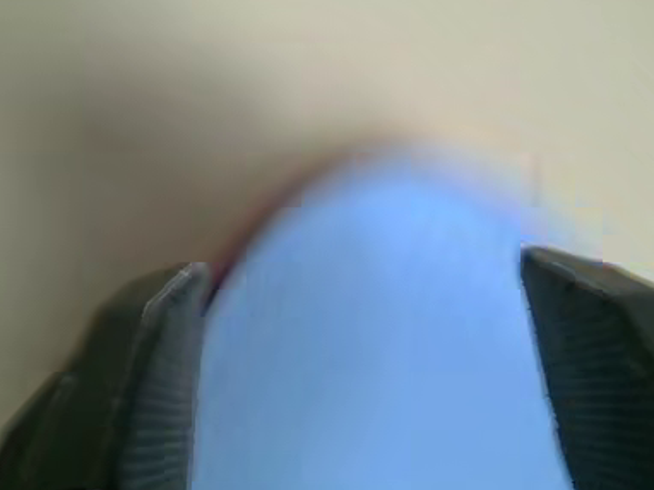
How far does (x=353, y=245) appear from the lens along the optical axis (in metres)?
0.184

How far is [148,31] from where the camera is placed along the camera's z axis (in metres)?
0.168

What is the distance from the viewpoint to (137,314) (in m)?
0.076

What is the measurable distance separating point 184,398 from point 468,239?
0.145m

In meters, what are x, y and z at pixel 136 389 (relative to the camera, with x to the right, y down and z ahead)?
(-0.019, 0.014, 0.066)

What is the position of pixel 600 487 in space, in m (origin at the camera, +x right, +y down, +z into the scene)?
(0.032, 0.028, 0.080)

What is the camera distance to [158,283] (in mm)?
84

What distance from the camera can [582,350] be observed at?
0.084 meters

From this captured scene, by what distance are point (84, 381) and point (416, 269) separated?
0.143 metres

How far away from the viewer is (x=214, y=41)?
18.1cm

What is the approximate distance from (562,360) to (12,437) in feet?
0.219

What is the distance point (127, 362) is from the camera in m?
0.068

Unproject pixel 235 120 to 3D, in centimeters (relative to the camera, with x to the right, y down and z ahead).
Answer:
(-2.4, -3.3, 17.9)

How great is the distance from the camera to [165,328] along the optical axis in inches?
2.98

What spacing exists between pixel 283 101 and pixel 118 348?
13.2cm

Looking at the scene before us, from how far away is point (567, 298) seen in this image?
88 millimetres

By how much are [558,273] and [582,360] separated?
0.041 feet
